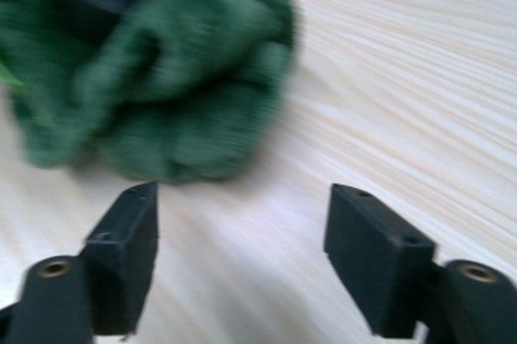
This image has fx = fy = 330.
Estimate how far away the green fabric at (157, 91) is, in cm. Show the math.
True size ≈ 11.5 cm
Endpoints: (9, 91), (279, 91)
Size in the image = 279 - 9 = 270 px
Distance from the camera = focal length * true size / size in the image = 330 * 11.5 / 270 = 14.1 cm
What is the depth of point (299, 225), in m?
0.143
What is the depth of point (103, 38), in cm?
12.4
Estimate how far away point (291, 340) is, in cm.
11.9
